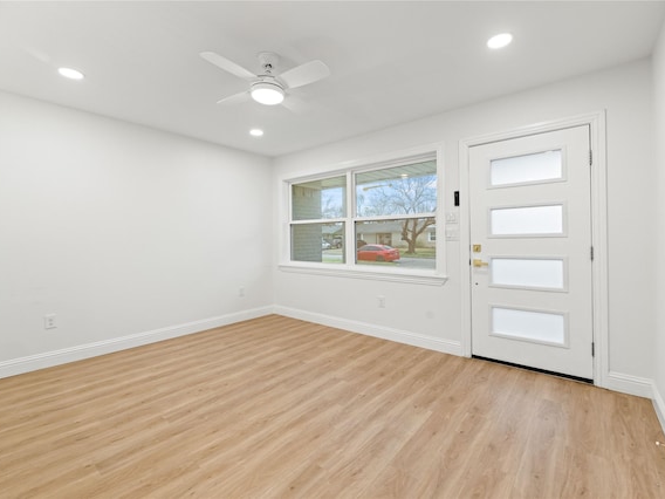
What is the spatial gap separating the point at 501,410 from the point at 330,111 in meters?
3.13

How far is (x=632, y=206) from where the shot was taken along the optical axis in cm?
235

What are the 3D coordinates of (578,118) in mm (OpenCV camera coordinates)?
(2076, -1097, 2546)

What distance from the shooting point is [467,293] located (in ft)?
10.3

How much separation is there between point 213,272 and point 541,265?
3976mm

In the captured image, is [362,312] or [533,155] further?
[362,312]

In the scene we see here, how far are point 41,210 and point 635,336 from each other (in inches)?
212

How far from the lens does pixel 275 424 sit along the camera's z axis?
2.07 metres

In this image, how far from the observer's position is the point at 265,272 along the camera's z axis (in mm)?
5128

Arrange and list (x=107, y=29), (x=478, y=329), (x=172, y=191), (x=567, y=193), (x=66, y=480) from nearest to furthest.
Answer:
1. (x=66, y=480)
2. (x=107, y=29)
3. (x=567, y=193)
4. (x=478, y=329)
5. (x=172, y=191)

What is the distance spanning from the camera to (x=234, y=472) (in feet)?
5.40

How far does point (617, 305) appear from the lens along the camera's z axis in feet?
7.90

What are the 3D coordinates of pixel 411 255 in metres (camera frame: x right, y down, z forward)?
(0.99, 0.08, 3.82)

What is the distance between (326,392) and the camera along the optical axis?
2.49m

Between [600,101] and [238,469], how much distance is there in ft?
12.1

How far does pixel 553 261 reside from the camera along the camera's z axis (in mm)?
2684

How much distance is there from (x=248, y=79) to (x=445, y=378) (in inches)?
114

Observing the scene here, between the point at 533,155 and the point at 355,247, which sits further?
the point at 355,247

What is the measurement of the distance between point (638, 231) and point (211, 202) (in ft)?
15.2

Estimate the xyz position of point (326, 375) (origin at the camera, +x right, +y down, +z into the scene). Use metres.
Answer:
(-0.06, 1.16, 2.82)

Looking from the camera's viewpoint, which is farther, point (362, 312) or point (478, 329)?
point (362, 312)

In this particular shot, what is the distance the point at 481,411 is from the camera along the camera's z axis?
2.18 metres

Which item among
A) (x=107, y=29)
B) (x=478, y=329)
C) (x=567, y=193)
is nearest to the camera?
(x=107, y=29)
